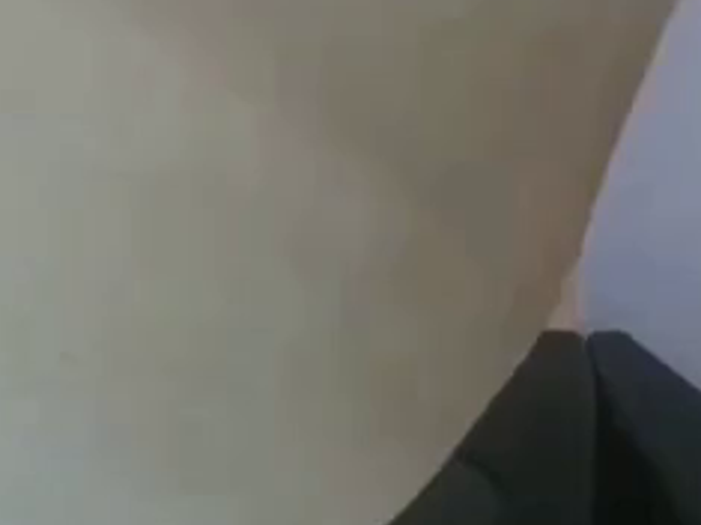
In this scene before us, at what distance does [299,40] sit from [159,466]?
0.186 ft

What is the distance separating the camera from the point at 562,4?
0.348 ft

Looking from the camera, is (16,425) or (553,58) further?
(16,425)

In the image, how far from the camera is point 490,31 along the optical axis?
108 mm

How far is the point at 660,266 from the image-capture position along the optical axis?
106 mm

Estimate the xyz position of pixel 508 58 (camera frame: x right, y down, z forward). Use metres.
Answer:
(0.018, -0.023, 0.109)

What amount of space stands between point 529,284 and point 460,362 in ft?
0.042

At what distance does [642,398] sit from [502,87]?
43mm

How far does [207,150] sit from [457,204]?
0.030 metres

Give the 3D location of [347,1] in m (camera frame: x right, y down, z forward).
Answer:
(0.000, -0.030, 0.111)

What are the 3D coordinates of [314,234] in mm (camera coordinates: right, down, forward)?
(-4, -3, 118)

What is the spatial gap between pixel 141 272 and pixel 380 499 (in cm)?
4.1

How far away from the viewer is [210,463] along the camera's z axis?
127 millimetres

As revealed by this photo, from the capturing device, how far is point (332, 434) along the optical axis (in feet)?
0.404

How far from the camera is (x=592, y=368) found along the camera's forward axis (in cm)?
9.0

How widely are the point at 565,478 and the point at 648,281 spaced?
0.148 feet

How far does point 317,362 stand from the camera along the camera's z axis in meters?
0.121

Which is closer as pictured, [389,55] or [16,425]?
[389,55]

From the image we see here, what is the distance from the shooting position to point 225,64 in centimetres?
11.6

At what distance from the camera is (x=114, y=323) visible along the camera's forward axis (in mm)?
126
